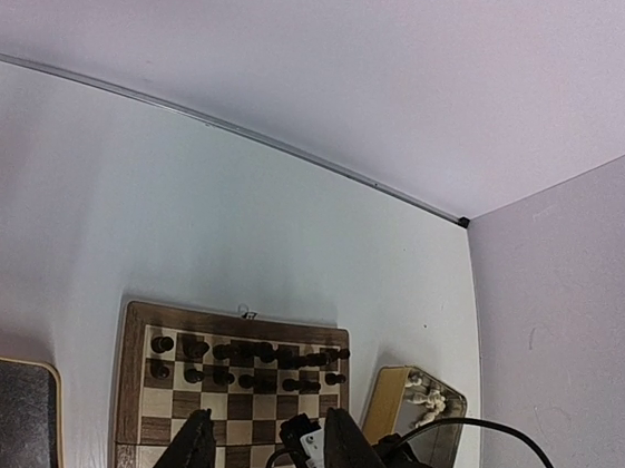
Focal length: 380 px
I need to line up with the board seen at [153, 407]. How far sideways?
11.8 cm left

gripper to the pawn seen at [192, 376]: go left or go right?
left

Along the approach vector, what's the offset from the TCP to the pawn seen at [192, 376]?
19.9 cm

The board seen at [153, 407] is how far from the camera?
33.3 cm

